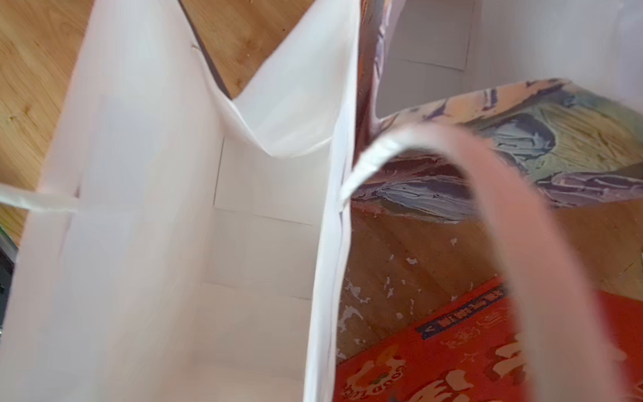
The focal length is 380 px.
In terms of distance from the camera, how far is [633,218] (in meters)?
0.381

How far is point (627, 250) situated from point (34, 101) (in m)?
0.599

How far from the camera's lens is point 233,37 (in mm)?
384

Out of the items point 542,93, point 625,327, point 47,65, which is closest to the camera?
point 542,93

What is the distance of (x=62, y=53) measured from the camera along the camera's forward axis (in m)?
0.379

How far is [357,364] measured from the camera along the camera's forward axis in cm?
33.6

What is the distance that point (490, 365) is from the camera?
0.237 metres

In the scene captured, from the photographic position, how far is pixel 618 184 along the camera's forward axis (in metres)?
0.143

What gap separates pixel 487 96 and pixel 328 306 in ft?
0.239

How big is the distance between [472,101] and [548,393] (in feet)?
0.252

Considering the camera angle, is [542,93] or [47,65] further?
[47,65]

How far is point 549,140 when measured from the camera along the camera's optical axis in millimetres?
139

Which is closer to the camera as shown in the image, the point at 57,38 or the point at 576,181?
the point at 576,181

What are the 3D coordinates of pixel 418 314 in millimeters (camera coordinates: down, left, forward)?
(101, -92, 366)

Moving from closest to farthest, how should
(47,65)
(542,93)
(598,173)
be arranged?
(542,93) < (598,173) < (47,65)

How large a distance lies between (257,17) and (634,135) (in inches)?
13.74

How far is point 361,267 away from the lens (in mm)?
367

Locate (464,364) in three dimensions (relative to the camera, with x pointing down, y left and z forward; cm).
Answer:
(10.1, -9.4, 25.3)

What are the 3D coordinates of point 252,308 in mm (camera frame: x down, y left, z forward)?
(95, 66, 363)

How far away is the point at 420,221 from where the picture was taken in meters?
0.373

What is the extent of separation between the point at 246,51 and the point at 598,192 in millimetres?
324

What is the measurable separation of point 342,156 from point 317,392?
0.062m
